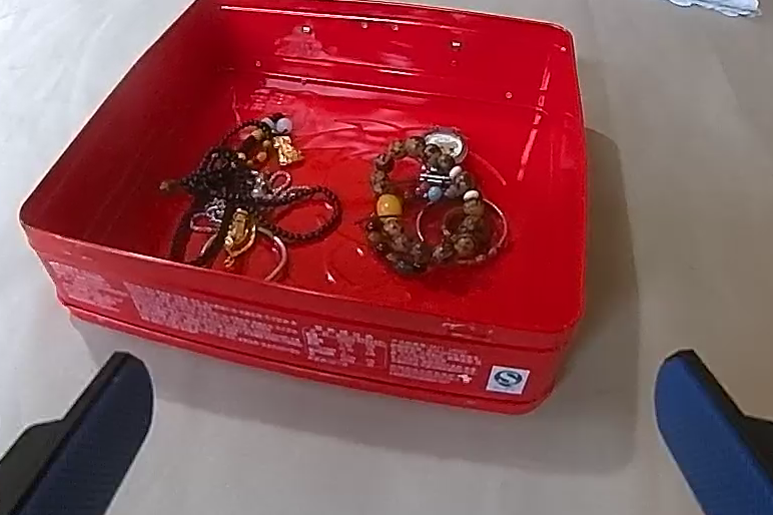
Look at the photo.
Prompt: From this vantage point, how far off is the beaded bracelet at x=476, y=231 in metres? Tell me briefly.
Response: Depth: 0.307 m.

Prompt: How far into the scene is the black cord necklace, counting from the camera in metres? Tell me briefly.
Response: About 0.340 m from the camera.

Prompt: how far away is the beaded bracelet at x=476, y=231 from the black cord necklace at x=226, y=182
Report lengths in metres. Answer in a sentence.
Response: I get 0.143 m.

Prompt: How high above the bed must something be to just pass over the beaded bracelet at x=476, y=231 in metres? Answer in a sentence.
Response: It reaches 0.025 m.

